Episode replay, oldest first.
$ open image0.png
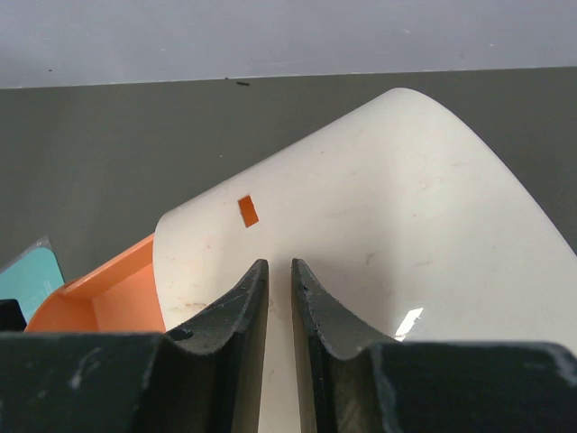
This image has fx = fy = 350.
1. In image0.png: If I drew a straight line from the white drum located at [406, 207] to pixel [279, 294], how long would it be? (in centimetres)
6.6cm
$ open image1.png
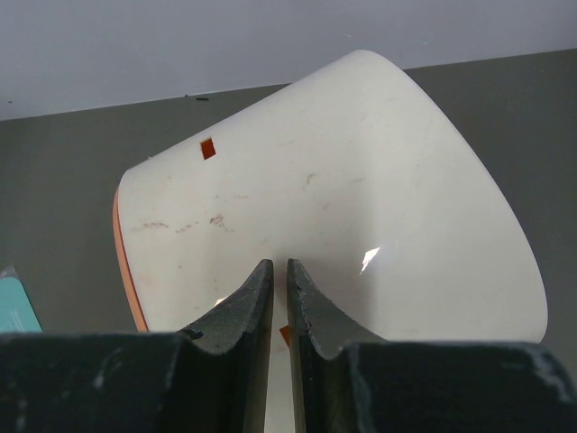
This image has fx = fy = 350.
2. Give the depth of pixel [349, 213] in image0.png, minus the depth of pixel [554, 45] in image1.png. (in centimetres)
-28.0cm
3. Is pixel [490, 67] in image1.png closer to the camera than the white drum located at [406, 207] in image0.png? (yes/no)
No
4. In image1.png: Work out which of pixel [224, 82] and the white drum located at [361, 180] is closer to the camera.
The white drum located at [361, 180]
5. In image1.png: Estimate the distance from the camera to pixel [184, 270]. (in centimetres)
15.7cm
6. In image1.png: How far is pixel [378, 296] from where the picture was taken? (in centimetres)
13.7cm
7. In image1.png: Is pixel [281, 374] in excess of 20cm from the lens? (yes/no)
No
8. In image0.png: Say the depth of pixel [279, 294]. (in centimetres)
15.4cm
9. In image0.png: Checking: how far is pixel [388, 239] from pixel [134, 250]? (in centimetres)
17.2cm
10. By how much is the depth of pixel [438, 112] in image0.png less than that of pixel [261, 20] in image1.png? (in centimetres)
25.1cm
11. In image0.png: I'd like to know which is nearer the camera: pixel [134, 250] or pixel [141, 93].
Pixel [134, 250]
